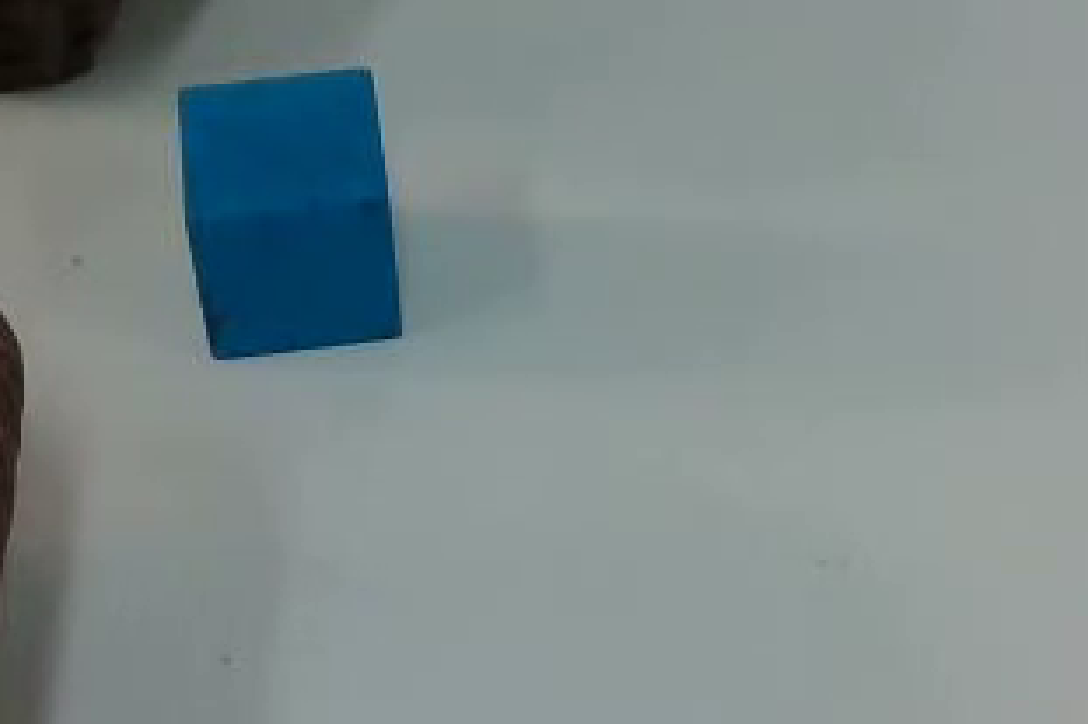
Suppose the photo fades out column by column, beginning on the left. Is the blue cube at pixel (292, 229) gone before the middle of the picture? yes
If the camera pans steadily, which direction, left or right, keeps the blue cube at pixel (292, 229) in view the longest? left
